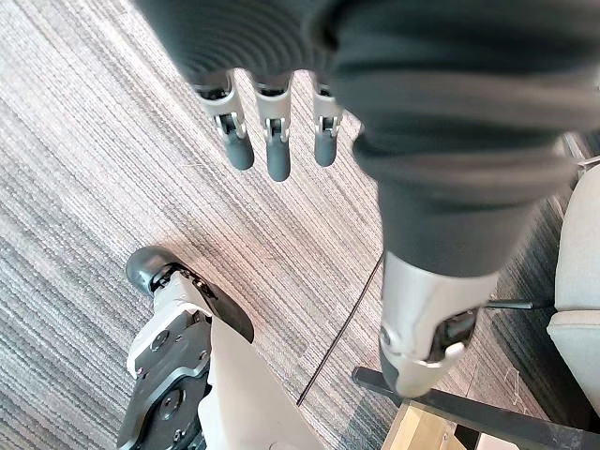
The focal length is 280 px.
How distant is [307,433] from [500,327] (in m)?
0.708

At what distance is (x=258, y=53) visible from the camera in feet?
0.209

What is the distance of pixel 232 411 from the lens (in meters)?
0.091

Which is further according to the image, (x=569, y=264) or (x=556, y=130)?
(x=569, y=264)

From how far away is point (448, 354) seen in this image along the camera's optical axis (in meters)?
0.076

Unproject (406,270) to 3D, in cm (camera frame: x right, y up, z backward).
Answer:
(2.3, -0.9, -6.5)

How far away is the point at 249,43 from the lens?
62mm

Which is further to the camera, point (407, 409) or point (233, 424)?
point (407, 409)

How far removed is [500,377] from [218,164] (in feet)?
2.361

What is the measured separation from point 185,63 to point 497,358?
77.6 cm

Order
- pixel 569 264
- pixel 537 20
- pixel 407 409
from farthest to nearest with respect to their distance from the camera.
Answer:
pixel 569 264
pixel 407 409
pixel 537 20

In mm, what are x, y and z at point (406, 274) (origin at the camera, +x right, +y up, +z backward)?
(23, -10, -66)

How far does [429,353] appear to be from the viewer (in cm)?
7.4

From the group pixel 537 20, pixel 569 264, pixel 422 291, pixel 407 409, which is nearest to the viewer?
pixel 537 20

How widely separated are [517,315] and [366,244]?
0.466m

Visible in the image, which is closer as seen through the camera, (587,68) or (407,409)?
(587,68)

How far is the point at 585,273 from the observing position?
0.500m

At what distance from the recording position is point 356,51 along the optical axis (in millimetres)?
50

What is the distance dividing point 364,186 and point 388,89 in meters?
0.517

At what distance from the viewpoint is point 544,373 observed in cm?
69.6

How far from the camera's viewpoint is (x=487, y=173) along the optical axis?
50mm

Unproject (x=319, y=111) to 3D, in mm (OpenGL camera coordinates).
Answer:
(5, 58, -134)

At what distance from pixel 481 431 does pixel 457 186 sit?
1.052ft
